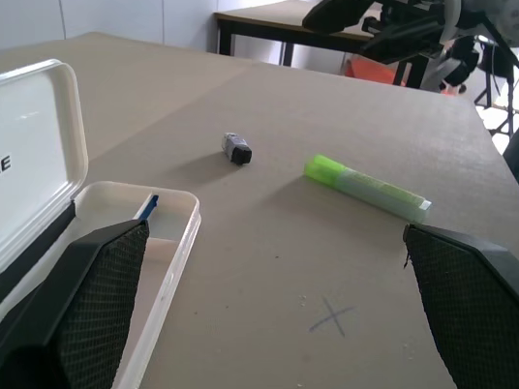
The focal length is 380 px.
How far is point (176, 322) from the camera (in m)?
0.194
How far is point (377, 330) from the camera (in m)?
0.205
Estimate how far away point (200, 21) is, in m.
1.122
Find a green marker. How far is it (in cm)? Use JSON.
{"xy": [401, 202], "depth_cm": 30.2}
